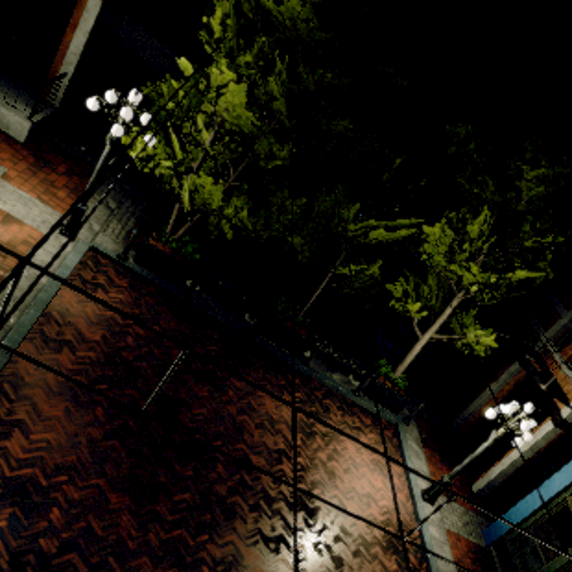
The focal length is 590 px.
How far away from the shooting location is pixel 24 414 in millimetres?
9627

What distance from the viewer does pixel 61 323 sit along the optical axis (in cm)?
1206

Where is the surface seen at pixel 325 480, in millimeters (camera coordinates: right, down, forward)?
(914, 4469, 12856)

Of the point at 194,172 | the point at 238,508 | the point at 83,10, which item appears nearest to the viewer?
the point at 238,508

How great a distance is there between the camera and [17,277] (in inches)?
123

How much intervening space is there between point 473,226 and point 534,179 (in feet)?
5.72

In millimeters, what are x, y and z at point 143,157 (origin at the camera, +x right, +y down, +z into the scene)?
(-3328, -2845, 15022)

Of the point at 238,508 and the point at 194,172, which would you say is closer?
the point at 238,508

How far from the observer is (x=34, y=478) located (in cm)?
869

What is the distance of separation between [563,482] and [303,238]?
9.03 meters

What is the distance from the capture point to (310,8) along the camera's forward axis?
39.8 feet

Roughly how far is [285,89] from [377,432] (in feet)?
29.3

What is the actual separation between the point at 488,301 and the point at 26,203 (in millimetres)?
11053

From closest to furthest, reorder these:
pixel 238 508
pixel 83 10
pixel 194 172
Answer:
1. pixel 238 508
2. pixel 194 172
3. pixel 83 10

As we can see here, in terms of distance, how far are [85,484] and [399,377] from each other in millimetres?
10745

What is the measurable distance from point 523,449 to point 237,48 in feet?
40.1

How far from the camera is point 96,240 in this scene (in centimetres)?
1520

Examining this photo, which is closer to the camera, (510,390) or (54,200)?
(54,200)

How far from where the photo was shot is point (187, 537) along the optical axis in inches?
367

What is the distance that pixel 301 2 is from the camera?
1218 centimetres

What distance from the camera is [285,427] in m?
13.6

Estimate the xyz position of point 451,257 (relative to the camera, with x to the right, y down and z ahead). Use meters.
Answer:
(4.09, -0.60, 14.72)

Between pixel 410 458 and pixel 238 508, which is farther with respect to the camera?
pixel 410 458
